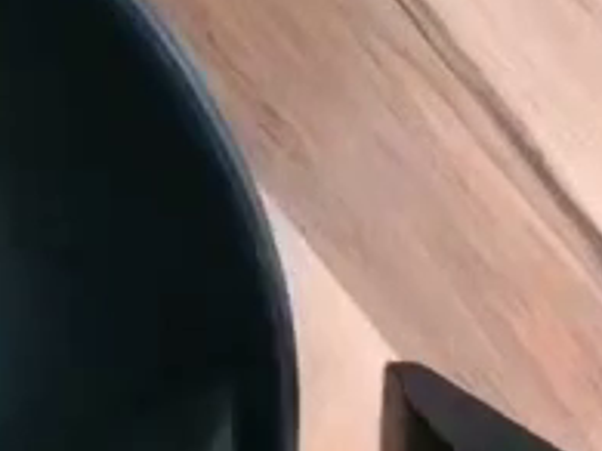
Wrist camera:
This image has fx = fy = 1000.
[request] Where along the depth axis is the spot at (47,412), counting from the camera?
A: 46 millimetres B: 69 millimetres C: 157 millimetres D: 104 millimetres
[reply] C
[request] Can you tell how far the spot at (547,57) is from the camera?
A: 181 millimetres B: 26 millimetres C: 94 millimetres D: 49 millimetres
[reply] A
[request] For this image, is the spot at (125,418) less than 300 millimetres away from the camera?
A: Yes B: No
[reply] A
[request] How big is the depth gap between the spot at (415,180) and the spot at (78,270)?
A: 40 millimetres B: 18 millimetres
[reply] A
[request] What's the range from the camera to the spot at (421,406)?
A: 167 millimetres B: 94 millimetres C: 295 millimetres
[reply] B
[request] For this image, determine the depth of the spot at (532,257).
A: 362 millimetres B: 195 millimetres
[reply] B
